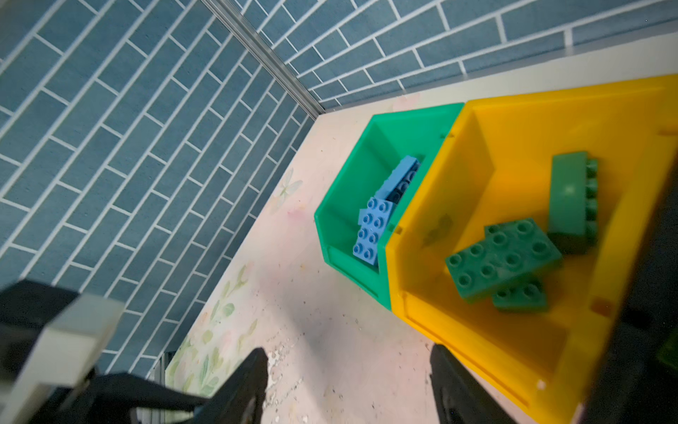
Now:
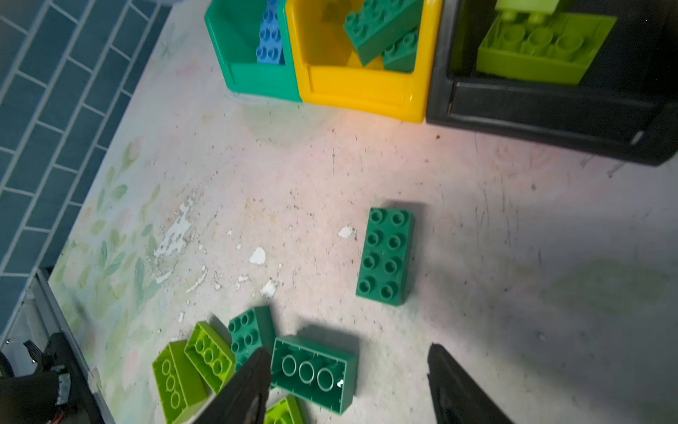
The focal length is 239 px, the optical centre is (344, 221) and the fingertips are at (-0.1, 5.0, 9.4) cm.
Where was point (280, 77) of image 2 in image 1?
[373, 281]
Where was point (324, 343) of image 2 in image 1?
out of view
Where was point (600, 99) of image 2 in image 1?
out of view
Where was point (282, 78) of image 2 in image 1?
[374, 282]
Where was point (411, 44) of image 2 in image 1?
[534, 297]
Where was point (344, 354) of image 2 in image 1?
out of view
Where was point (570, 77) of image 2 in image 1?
out of view
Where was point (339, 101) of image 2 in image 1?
[434, 338]
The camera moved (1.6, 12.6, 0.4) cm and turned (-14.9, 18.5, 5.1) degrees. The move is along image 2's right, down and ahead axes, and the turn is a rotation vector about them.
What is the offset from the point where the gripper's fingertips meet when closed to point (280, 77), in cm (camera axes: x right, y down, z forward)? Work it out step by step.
Same point in image 1: (373, 281)
Lens distortion: small, but non-square pixels can throw off triangulation
Depth by eye ~ 23.4 cm
Right of the camera ~ -6.3 cm
Down from the camera ~ -13.3 cm
From the fingertips = (right, down, depth) - fingertips = (-6.3, -13.3, 23.4) - (-0.1, 5.0, 9.4) = (-6.2, -18.3, 14.0) cm
Between the fingers? no
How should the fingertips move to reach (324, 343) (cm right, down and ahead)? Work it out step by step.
Same point in image 1: out of view, so can't triangulate
Depth by eye ~ 19.8 cm
Right of the camera ~ -1.7 cm
Down from the camera ~ 9.4 cm
From the fingertips = (right, down, depth) - fingertips = (-1.7, 9.4, 19.8) - (-0.1, 5.0, 9.4) = (-1.6, 4.4, 10.4) cm
Between the fingers? no
